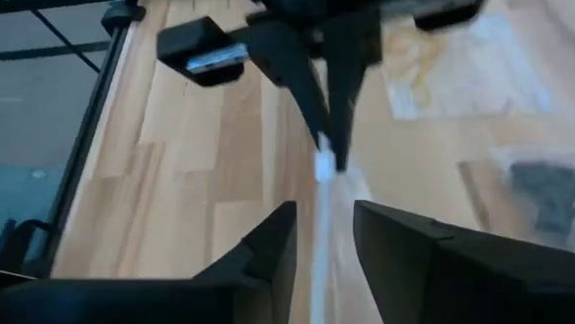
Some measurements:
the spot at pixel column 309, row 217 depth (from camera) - 273 mm
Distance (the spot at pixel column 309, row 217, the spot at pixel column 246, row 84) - 172 mm
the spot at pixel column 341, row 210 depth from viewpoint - 273 mm
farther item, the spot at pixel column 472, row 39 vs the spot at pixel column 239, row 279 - the spot at pixel column 472, row 39
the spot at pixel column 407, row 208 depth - 267 mm
